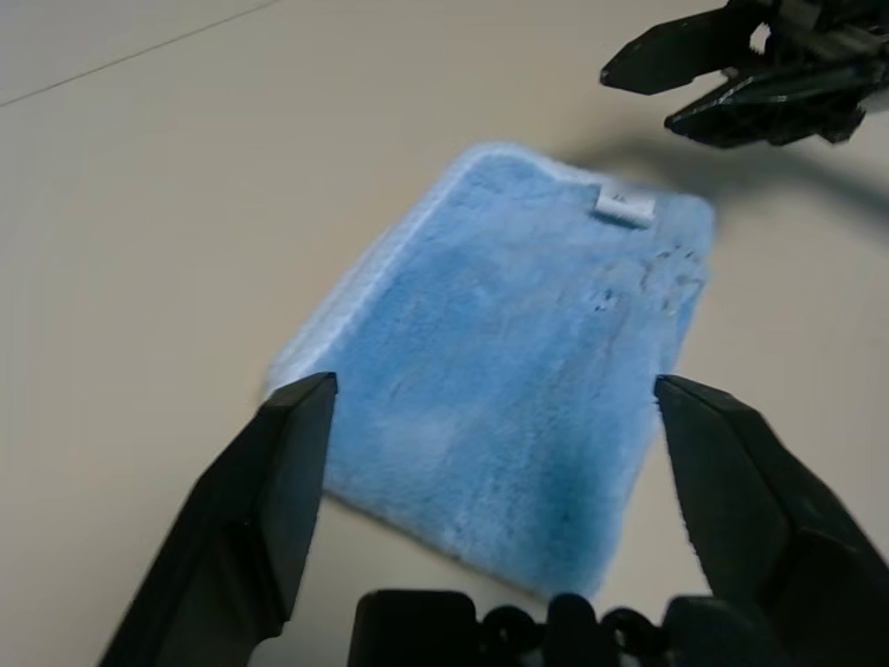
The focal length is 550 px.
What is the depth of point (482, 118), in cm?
30.5
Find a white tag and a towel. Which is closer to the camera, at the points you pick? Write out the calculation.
White tag: pixel (621, 202), depth ≈ 23.3 cm
Towel: pixel (497, 339), depth ≈ 19.8 cm
Comparison: 19.8 < 23.3
Closer to the camera: towel
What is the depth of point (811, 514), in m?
0.072
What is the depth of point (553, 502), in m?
0.164
